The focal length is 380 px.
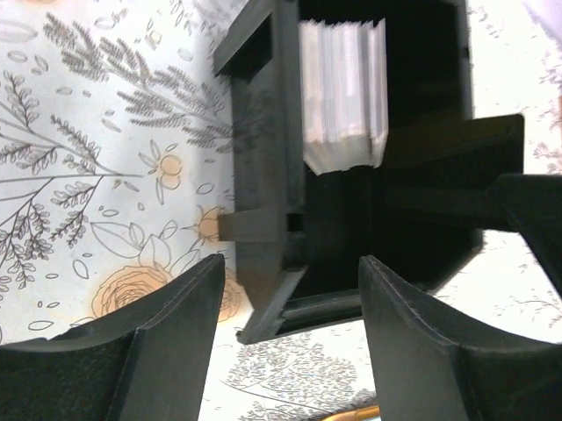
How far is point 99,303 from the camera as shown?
178mm

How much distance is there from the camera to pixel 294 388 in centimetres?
22.3

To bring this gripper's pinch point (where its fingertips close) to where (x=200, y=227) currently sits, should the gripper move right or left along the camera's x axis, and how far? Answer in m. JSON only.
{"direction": "left", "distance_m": 0.047}

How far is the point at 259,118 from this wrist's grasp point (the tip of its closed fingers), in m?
0.066

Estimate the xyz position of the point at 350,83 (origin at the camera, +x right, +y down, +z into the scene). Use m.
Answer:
(0.032, -0.057, 0.168)

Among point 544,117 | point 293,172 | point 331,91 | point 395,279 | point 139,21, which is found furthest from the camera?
point 544,117

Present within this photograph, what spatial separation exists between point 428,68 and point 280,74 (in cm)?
11.0

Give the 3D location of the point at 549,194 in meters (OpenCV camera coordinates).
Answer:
(0.107, -0.007, 0.145)

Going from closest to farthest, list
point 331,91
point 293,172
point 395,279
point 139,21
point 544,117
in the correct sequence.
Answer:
point 395,279, point 293,172, point 331,91, point 139,21, point 544,117

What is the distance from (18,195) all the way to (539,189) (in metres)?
0.219

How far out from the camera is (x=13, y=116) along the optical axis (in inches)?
6.61

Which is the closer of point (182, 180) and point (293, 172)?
point (293, 172)

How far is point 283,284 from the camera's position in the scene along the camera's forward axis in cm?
14.6

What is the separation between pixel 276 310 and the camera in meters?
0.161

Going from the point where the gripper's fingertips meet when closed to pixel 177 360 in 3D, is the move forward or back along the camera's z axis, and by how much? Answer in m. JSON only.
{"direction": "back", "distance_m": 0.056}

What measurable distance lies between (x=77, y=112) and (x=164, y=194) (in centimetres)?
5.4

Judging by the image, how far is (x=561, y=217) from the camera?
141 millimetres

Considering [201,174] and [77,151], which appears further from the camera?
[201,174]

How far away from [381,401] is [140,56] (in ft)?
0.619

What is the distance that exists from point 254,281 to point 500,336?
123mm

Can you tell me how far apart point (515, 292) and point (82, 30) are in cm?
38.5

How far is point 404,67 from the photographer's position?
219 mm

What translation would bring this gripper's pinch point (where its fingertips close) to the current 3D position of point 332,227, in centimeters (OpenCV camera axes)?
(2.8, -0.9, 9.2)

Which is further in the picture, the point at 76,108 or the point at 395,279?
the point at 76,108

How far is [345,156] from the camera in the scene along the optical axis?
18.4 centimetres

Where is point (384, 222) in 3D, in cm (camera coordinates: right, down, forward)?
(6.9, 0.8, 24.7)

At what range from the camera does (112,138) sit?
0.186 m
